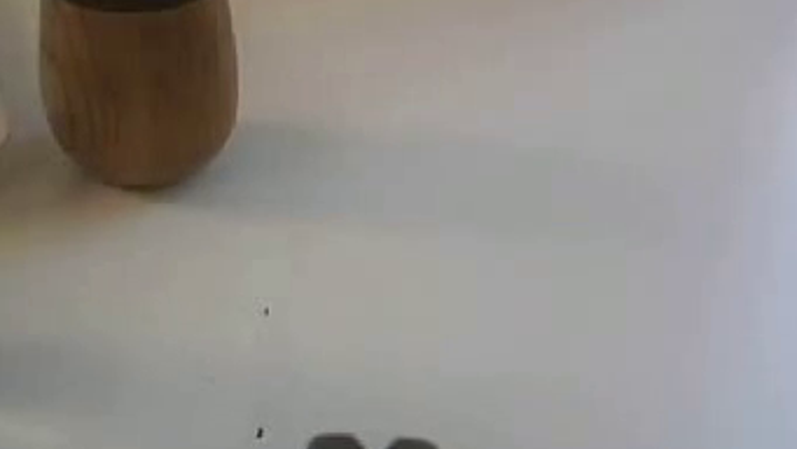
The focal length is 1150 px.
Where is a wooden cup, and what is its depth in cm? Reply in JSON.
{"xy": [139, 68], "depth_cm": 42.0}
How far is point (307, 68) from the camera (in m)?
0.560
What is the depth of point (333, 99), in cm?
53.5
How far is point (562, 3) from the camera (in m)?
0.637
